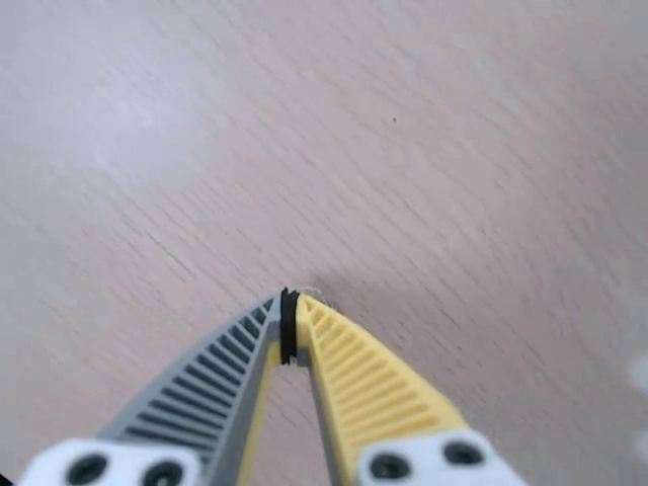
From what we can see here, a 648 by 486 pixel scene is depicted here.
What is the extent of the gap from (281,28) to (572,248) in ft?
0.313

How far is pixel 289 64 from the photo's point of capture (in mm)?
117

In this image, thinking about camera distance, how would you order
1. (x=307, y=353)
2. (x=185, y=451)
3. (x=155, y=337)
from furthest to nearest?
(x=155, y=337)
(x=307, y=353)
(x=185, y=451)

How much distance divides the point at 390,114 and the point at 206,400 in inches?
3.16

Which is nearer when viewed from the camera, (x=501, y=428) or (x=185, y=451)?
(x=185, y=451)

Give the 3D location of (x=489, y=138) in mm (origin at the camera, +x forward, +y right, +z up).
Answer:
(118, 45, 25)

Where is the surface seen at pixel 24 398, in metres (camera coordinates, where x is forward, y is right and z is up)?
(0.147, -0.092, -0.051)

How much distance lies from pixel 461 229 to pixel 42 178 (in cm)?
11.6

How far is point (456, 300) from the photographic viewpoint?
0.130 metres

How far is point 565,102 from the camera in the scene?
11.5 cm

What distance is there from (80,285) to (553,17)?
0.474 feet

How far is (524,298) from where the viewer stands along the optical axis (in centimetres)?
12.9

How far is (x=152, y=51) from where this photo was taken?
11.8 centimetres

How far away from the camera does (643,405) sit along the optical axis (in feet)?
0.444

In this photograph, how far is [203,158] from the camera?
0.407ft

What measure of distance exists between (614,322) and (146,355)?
136mm

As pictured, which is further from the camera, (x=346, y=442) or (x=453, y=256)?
(x=453, y=256)

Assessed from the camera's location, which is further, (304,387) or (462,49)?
(304,387)

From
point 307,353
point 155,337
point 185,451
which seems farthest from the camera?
point 155,337

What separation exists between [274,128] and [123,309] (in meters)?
0.070

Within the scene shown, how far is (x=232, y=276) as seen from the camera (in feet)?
0.434

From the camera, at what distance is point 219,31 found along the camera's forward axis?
0.116m

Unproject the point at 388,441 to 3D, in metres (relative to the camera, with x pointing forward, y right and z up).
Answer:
(0.077, 0.012, -0.034)
